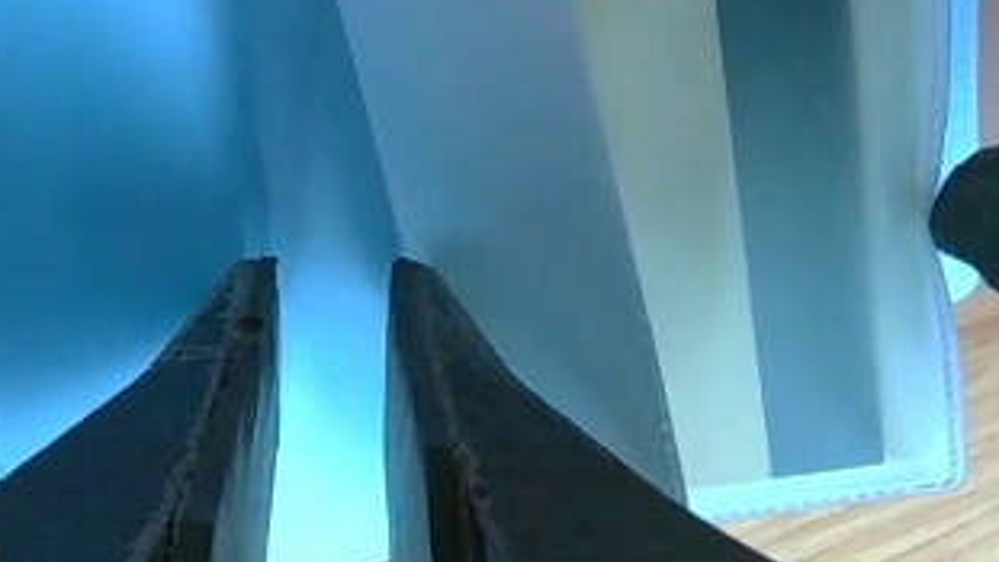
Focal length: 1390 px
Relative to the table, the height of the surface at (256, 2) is 0 cm.
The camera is 13 cm above the table.
